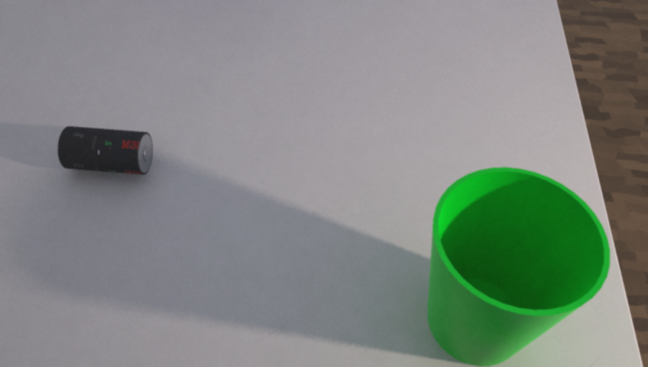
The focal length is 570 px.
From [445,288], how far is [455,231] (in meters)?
0.055

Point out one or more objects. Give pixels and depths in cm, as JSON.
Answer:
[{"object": "cup", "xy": [510, 262], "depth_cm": 36.7}, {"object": "battery", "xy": [105, 150], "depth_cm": 42.2}]

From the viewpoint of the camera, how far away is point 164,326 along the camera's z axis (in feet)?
1.214

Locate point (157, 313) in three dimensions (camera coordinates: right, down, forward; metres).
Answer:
(-0.110, 0.085, 0.376)

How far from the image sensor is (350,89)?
508 mm

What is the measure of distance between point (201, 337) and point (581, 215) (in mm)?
239

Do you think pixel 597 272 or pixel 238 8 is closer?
pixel 597 272

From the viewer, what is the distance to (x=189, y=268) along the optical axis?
396 millimetres

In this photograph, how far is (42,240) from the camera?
409 mm

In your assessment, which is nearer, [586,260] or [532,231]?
[586,260]

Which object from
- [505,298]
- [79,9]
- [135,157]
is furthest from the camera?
[79,9]

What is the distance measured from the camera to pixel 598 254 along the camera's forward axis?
0.293 m

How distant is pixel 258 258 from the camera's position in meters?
0.402

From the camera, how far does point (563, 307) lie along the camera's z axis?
26.9 cm

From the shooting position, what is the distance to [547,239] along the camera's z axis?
1.099 feet

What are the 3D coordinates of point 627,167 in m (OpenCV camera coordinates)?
(0.848, -0.044, 1.591)

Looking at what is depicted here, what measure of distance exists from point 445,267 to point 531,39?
1.164ft

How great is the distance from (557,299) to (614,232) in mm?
1291
